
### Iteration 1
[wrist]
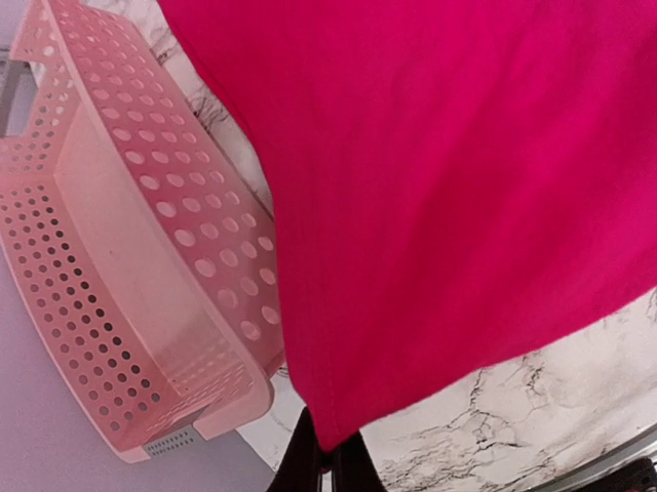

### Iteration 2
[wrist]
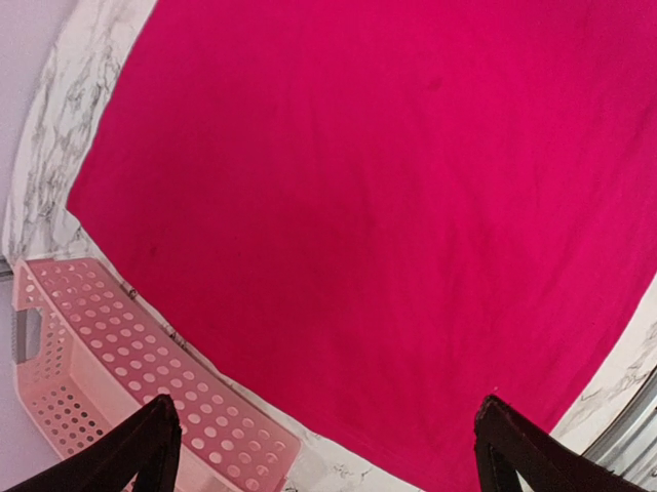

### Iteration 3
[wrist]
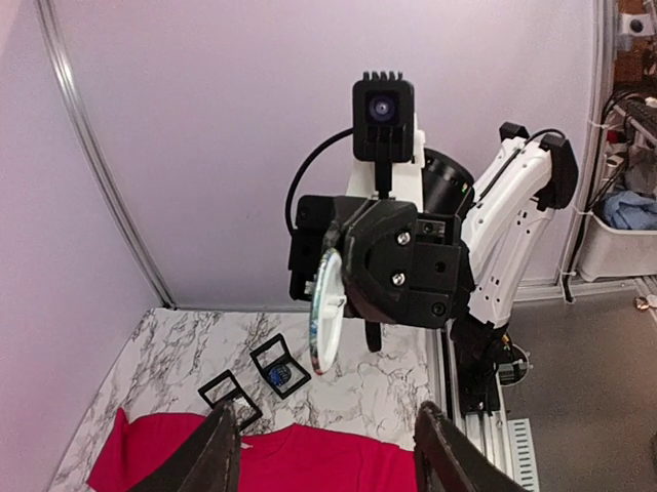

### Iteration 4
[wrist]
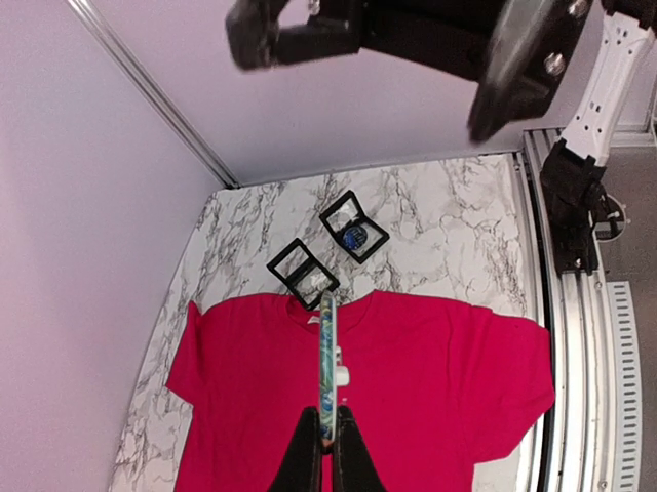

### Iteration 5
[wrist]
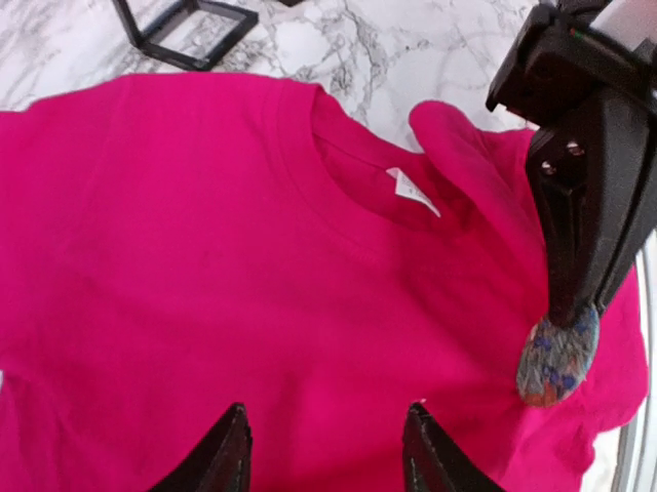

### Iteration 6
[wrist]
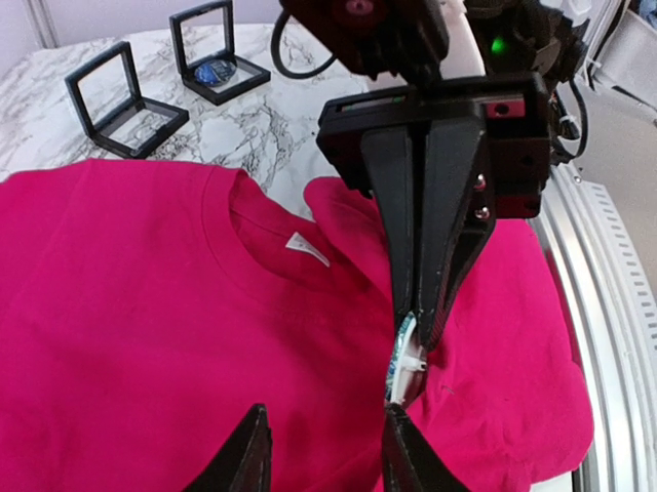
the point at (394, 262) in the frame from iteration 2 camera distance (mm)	213
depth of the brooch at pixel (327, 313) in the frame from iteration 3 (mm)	111
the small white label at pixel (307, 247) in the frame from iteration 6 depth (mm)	209
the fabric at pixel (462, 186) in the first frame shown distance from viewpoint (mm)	143
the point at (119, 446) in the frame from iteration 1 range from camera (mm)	204
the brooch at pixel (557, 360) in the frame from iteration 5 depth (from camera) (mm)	95
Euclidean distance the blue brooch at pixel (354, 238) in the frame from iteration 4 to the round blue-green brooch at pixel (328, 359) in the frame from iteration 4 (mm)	512
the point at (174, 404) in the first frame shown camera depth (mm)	251
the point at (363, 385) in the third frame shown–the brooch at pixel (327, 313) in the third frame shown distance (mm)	529
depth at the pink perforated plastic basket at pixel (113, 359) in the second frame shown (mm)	209
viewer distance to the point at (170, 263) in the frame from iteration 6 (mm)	205
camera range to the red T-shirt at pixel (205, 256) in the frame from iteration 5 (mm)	180
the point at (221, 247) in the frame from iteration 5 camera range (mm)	181
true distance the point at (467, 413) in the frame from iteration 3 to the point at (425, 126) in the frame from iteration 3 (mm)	489
